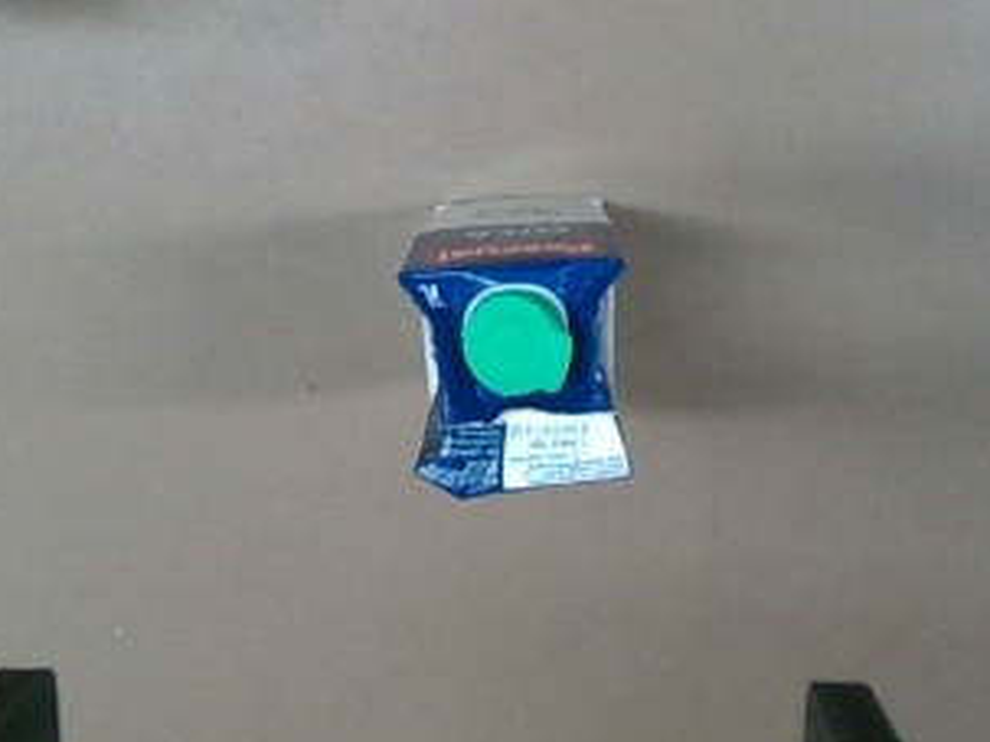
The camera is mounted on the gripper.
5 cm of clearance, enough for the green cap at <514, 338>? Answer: yes
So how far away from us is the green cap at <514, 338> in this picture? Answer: 38.4 cm
